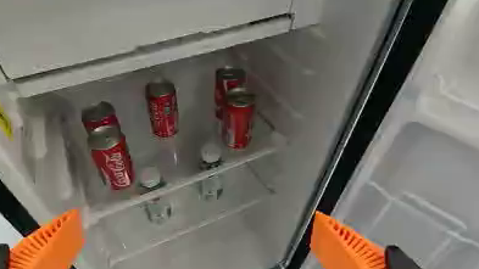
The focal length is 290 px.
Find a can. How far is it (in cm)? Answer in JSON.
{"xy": [111, 158], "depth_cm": 44.6}
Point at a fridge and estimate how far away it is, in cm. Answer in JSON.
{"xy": [388, 0], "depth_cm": 30.7}
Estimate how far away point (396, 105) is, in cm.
32.6
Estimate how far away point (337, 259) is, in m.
0.154
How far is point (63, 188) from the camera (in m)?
0.400
